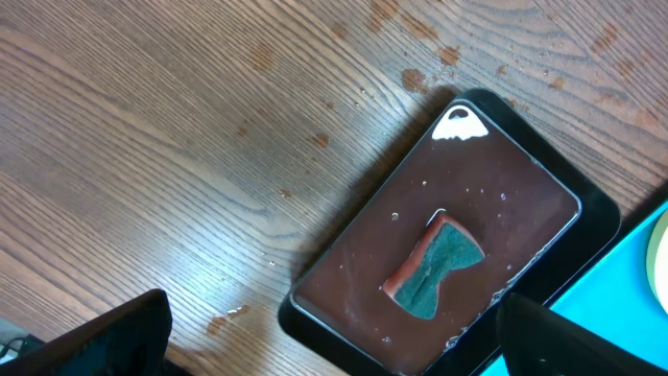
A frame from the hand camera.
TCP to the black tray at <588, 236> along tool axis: 18.4 cm
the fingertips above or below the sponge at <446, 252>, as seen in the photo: below
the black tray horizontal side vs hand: right
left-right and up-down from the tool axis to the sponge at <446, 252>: right: 10.0 cm, then down: 11.4 cm
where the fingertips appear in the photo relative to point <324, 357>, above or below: above
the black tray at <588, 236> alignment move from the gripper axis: right: 23.0 cm, then down: 10.1 cm
